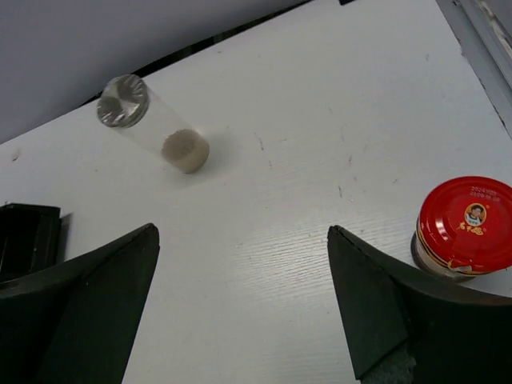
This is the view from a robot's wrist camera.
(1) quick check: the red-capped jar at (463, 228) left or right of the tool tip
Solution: Right
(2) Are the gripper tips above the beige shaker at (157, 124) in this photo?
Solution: No
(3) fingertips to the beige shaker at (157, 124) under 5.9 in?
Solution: No
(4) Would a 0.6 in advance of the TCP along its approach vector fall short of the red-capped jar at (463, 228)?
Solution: Yes
